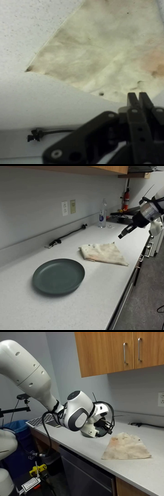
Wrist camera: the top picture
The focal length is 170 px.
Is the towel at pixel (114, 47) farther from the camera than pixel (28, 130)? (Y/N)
N.
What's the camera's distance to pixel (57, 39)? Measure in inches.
11.9in.
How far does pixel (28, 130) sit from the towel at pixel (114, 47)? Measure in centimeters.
59.3cm.
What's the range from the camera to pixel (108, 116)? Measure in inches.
4.6in.
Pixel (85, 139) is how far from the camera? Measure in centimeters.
9.6cm.
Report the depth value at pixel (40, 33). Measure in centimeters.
29.4cm.
